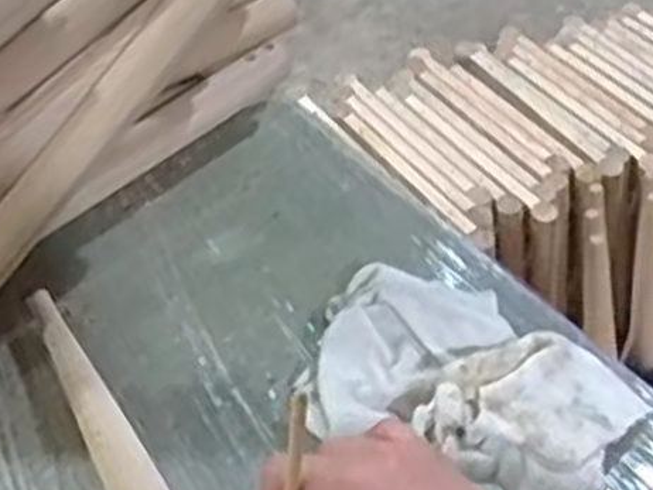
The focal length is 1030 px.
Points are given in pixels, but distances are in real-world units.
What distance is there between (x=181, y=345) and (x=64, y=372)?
0.09m

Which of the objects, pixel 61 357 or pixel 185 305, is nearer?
pixel 61 357

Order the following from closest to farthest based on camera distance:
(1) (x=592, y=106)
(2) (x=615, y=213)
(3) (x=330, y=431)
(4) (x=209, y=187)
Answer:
(3) (x=330, y=431) → (4) (x=209, y=187) → (2) (x=615, y=213) → (1) (x=592, y=106)

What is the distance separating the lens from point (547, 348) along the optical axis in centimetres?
69.6

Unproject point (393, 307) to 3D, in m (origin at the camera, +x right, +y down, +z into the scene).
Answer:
(0.047, 0.044, 0.727)

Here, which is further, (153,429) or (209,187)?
(209,187)

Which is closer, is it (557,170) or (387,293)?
(387,293)

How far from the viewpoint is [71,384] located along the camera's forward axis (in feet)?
2.21

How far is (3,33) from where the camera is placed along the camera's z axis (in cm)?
70.0

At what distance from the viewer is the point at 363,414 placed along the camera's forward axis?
2.221 ft

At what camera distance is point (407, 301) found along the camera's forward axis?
2.396 ft

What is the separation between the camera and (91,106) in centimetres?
69.1

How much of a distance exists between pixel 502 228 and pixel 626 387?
0.78 m

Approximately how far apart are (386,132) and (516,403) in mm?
984

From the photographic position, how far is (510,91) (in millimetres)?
1690

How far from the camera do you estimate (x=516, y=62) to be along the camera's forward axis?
1.73m

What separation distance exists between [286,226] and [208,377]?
17.7cm

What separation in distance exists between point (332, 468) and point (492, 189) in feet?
3.68

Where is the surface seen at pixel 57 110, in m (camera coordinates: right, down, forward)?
(-0.181, -0.090, 0.696)

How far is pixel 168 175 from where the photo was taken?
87.6 centimetres

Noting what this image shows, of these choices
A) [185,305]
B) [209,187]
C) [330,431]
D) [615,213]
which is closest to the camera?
[330,431]

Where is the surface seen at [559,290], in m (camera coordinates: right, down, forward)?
(0.340, 0.066, 1.509)

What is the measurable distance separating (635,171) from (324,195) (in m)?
0.83
